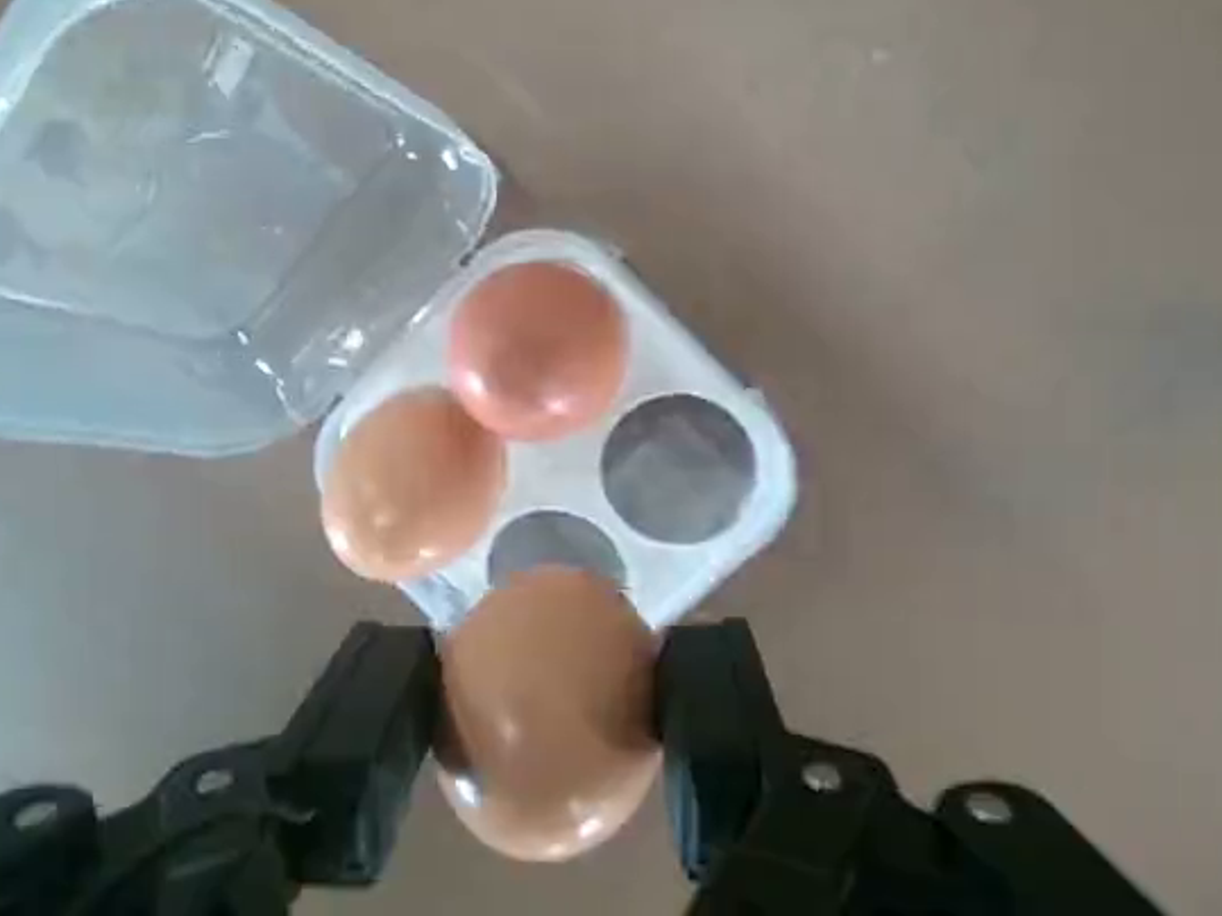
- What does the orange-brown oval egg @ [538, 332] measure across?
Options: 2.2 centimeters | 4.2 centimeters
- 4.2 centimeters
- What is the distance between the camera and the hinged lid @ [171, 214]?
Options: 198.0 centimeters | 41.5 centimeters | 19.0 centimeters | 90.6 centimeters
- 19.0 centimeters
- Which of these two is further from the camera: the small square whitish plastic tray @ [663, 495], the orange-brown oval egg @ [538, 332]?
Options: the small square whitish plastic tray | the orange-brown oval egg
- the small square whitish plastic tray
